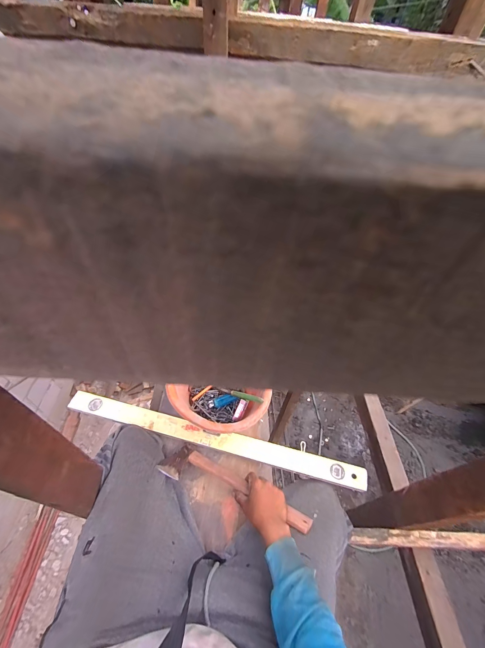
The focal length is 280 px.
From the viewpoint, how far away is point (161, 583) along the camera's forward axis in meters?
0.447

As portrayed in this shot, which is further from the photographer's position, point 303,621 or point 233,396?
point 233,396

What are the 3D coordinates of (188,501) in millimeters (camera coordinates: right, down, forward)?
(-122, 404, 626)

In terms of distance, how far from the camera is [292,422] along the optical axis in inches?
107.27

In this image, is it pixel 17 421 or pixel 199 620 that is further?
pixel 199 620

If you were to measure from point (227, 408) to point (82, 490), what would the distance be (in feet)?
1.166

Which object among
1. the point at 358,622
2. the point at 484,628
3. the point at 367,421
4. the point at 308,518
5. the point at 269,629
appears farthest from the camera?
the point at 358,622

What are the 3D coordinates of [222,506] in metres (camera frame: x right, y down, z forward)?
(-0.045, 0.418, 0.631)

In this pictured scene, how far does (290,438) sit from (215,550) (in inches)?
86.27

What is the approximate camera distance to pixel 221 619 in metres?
0.435

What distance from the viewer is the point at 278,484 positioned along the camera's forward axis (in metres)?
0.653

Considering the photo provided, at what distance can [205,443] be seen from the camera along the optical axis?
697mm

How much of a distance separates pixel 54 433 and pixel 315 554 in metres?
0.513

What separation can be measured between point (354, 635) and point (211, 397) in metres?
2.096

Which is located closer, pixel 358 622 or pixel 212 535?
pixel 212 535

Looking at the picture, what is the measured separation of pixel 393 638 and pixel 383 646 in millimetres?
77

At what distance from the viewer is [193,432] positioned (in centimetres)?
70.9

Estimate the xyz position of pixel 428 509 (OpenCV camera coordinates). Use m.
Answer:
(0.361, 0.360, 0.535)

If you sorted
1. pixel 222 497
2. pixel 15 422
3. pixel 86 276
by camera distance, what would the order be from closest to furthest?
pixel 86 276
pixel 15 422
pixel 222 497

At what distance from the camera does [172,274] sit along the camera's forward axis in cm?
12.0

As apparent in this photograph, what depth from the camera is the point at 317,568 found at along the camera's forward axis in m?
0.503

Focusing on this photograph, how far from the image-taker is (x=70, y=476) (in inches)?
17.59

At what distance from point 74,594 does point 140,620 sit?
133 millimetres
